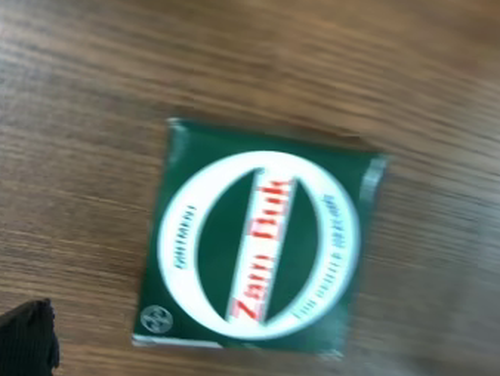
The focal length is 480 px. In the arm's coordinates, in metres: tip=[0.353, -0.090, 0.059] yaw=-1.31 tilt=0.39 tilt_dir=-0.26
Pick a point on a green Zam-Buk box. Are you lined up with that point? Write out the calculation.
Green Zam-Buk box: pixel (264, 207)
Spot straight below the gripper: (254, 254)
Error right in the picture ≈ 0.003 m
Error up in the picture ≈ 0.014 m
Picture right, in the arm's axes = (cos(yaw), sin(yaw)) = (cos(-1.31), sin(-1.31)) = (0.258, -0.966)
Picture up, in the arm's axes = (-sin(yaw), cos(yaw)) = (0.966, 0.258)
Move = error right · picture right + error up · picture up = 0.003 · (0.258, -0.966) + 0.014 · (0.966, 0.258) = (0.014, 0.001) m
Target = tip + move = (0.353, -0.090) + (0.014, 0.001) = (0.367, -0.089) m
Distance to move = √(0.014² + 0.001²) = 0.014 m
Lined up (within 0.02 m)? 0.014 < 0.02, so yes
